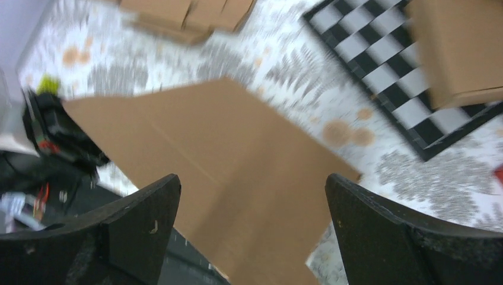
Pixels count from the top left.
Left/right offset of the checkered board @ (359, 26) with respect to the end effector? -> 18 centimetres to the right, roughly.
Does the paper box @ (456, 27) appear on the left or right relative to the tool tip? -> Should be right.
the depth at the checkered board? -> 43 centimetres from the camera.
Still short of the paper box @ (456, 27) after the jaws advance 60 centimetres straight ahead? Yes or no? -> No
